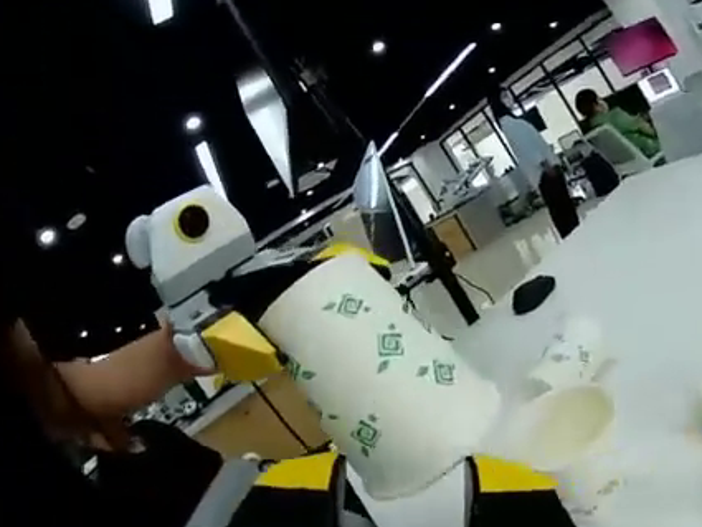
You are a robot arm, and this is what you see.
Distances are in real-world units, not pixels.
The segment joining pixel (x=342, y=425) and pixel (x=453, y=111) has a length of 624 centimeters.
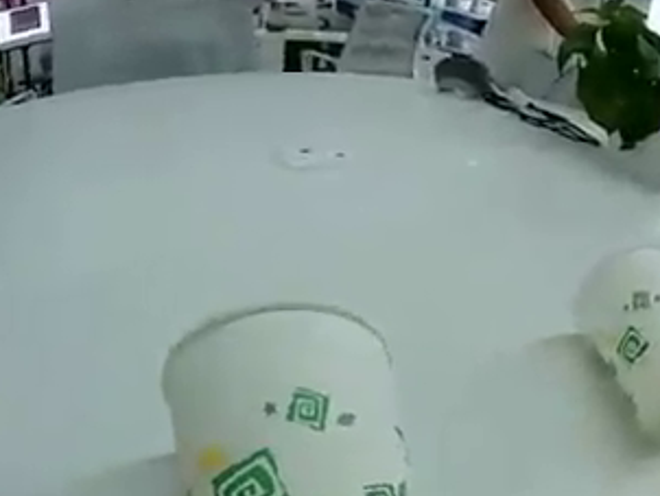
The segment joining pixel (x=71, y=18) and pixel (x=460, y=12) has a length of 521 centimeters.
